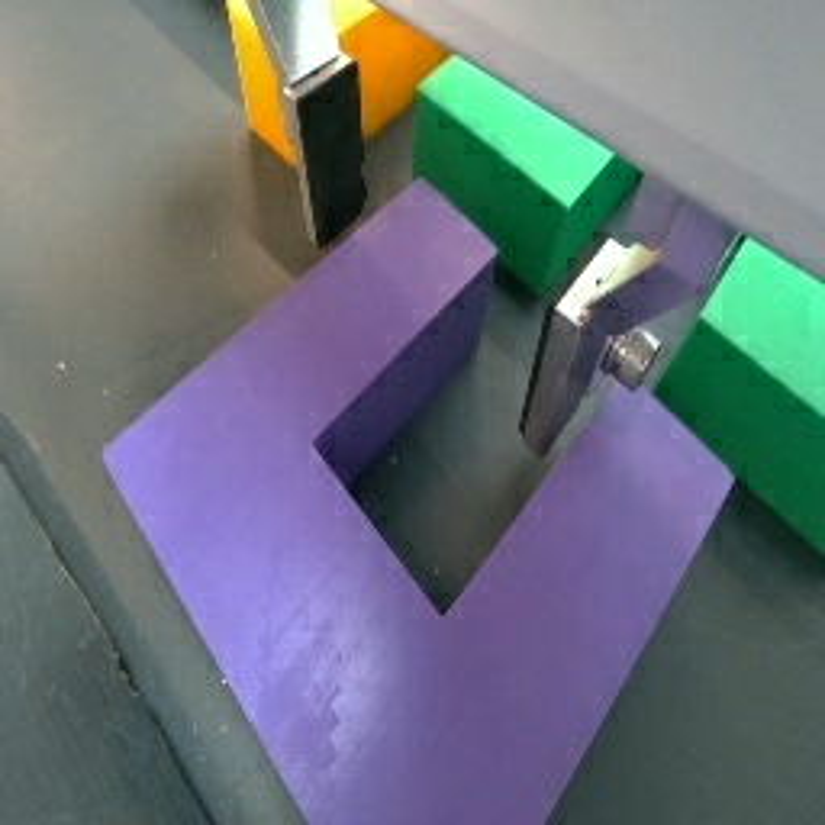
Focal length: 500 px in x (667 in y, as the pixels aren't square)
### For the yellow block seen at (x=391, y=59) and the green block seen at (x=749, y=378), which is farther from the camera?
yellow block

